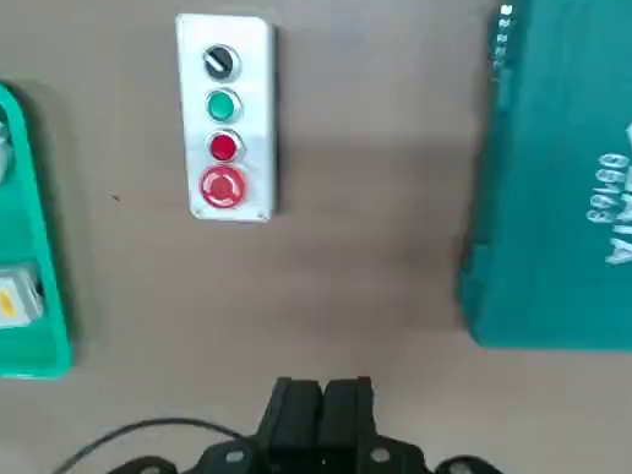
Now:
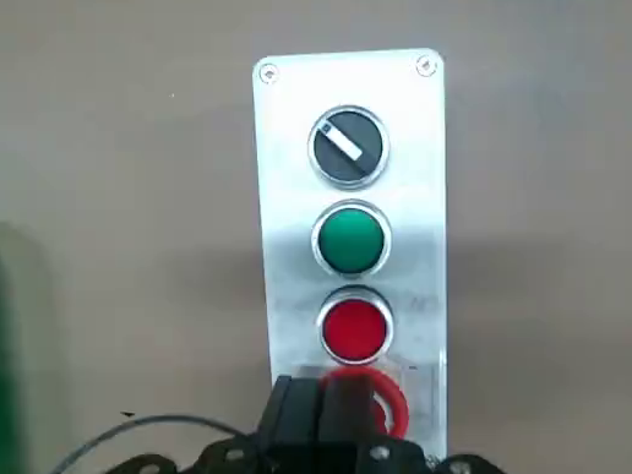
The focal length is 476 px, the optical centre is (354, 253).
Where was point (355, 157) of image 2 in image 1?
[220, 70]
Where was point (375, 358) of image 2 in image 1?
[231, 162]
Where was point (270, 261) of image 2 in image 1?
[185, 114]
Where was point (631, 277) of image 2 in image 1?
[385, 141]
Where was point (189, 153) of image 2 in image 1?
[147, 51]
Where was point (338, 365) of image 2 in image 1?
[217, 165]
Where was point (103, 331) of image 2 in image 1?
[100, 150]
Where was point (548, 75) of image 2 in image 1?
[344, 25]
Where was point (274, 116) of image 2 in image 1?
[187, 44]
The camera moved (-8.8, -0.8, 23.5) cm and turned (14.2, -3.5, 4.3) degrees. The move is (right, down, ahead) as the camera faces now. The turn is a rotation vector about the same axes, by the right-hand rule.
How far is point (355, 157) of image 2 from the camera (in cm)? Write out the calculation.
Match in image 1: (220, 70)
Lens distortion: small
Corrected for the turn = (220, 70) rotated by (-14.2, 3.5, -4.3) degrees = (250, 206)
Disparity in x = 250 - 355 = -105 px
Pixels from centre = 250 - 354 = -104 px
Depth = (focal length × move right - pixels from centre × move ahead) / disparity = (476 × (-8.8) - (-104) × 23.5) / (-105) = (-4188.8 - (-2444)) / (-105) = -1744.8 / (-105) = 16.6 cm
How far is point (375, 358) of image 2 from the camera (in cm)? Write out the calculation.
Match in image 1: (231, 162)
Lens distortion: small
Corrected for the turn = (231, 162) rotated by (-14.2, 3.5, -4.3) degrees = (261, 290)
Disparity in x = 261 - 375 = -114 px
Pixels from centre = 261 - 354 = -93 px
Depth = (focal length × move right - pixels from centre × move ahead) / disparity = (476 × (-8.8) - (-93) × 23.5) / (-114) = (-4188.8 - (-2185.5)) / (-114) = -2003.3 / (-114) = 17.6 cm
